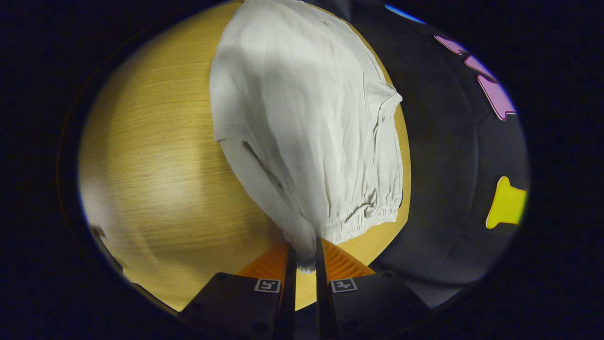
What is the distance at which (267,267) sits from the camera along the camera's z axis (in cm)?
8.0

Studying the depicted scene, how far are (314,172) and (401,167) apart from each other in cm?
25.0

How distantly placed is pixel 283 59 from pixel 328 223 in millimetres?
195

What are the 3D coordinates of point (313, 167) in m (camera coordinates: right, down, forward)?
(0.009, -0.006, 0.131)

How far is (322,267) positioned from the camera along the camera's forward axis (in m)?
0.083

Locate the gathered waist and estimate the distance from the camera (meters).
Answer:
(363, 219), 0.182 meters

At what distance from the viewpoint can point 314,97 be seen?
0.437 feet

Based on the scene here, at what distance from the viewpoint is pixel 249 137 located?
0.100 metres

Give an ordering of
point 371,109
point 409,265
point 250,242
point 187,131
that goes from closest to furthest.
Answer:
point 187,131, point 250,242, point 371,109, point 409,265

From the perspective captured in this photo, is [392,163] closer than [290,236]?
No

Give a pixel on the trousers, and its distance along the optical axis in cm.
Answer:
[302, 118], 12.6 cm

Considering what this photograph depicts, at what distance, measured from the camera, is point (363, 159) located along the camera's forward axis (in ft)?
0.598

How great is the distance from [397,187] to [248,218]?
270mm

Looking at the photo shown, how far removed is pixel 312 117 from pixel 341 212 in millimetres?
116

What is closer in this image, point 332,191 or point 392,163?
point 332,191

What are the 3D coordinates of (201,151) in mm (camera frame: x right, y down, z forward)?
(-73, -18, 91)

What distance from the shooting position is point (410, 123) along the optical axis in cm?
37.7

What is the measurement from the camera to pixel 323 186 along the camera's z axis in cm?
14.3

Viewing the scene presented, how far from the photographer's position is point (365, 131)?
0.612 feet
